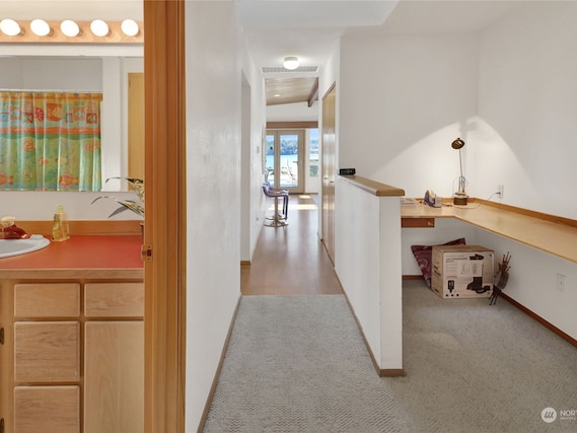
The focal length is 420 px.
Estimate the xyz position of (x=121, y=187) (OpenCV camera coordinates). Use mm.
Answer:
(-828, -146, 2093)

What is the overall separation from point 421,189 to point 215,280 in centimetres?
258

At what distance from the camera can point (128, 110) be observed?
2093mm

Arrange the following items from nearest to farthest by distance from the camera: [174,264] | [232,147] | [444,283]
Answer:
1. [174,264]
2. [232,147]
3. [444,283]

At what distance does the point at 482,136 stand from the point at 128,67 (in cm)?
311

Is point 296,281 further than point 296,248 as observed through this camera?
No

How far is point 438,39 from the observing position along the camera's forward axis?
3.95 metres

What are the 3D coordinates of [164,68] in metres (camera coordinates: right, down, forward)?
(-0.40, -0.48, 1.37)

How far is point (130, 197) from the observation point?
210 centimetres

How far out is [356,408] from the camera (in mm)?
2001

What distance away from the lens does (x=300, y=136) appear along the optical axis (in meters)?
13.3

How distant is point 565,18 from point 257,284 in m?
3.14

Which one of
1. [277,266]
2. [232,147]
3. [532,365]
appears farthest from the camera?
[277,266]

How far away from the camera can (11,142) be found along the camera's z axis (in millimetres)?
2078

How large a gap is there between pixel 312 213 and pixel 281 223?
5.45ft

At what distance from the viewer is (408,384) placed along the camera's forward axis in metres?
2.20

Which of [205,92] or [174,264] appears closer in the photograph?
[174,264]

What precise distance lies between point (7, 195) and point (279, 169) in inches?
455

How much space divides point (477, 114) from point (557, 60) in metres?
1.14

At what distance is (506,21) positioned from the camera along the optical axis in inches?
136

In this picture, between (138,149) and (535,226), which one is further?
(535,226)

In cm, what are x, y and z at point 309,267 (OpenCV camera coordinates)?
(24, 56, 463)

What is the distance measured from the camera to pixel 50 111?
2.08 meters
